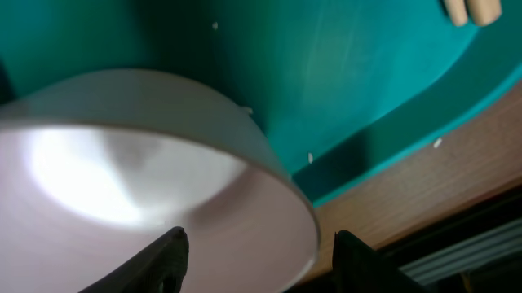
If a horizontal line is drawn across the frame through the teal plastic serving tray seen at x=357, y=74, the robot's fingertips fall below it.
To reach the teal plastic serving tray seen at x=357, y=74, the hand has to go right.
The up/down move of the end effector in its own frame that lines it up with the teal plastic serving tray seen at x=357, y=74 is 2.1 inches up.
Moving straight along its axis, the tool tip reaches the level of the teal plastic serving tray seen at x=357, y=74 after 1.3 inches.
